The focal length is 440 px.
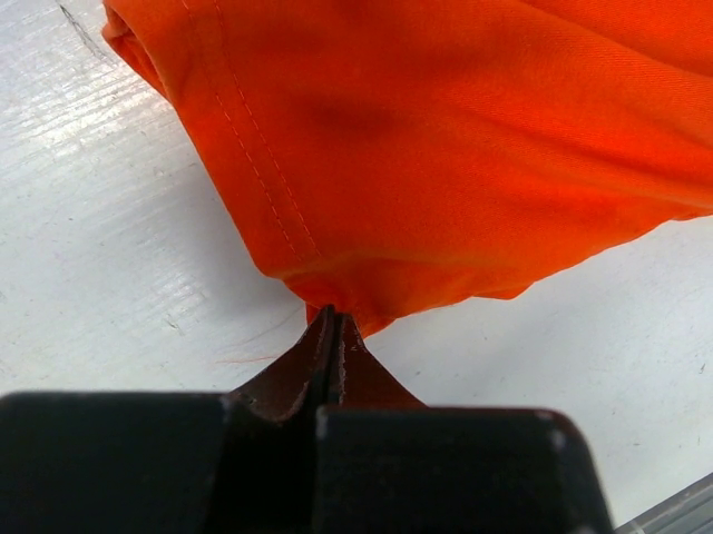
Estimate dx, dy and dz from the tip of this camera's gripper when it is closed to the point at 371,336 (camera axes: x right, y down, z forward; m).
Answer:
(0.013, 0.010, 0.031)

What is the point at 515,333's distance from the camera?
0.200 metres

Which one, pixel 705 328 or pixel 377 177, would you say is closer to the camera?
pixel 377 177

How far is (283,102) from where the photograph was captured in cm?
13.4

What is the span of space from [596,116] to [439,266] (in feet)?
0.267

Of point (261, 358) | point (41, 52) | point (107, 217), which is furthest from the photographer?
point (261, 358)

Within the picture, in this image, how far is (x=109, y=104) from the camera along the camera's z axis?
0.124 metres

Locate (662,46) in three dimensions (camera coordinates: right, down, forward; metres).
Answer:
(0.113, -0.082, 0.158)

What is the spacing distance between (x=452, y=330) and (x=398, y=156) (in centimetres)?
8.2

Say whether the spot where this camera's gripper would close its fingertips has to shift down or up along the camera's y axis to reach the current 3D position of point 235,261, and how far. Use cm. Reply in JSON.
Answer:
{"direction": "up", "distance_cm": 2.0}

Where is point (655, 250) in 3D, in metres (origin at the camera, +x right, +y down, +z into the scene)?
(0.141, -0.009, 0.202)

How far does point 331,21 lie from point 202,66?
0.131 ft

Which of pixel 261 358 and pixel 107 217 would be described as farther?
pixel 261 358

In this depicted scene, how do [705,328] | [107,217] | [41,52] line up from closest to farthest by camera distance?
[41,52] → [107,217] → [705,328]

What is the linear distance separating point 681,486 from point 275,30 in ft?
1.218

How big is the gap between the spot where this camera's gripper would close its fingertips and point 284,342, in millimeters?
32

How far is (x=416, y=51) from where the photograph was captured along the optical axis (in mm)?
136

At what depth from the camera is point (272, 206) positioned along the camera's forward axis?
0.144 metres

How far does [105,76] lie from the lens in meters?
0.121

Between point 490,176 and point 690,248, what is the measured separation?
0.405 feet

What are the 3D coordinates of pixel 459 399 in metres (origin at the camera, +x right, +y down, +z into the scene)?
(0.050, 0.062, 0.208)

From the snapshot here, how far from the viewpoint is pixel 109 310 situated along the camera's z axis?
0.148 meters

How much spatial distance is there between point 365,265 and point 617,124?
112 millimetres

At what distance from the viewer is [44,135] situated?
0.404 feet

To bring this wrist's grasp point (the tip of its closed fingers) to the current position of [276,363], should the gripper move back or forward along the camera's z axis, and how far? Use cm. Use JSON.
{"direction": "back", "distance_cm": 5.2}

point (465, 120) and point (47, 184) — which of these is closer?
point (47, 184)

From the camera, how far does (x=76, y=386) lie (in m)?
0.156
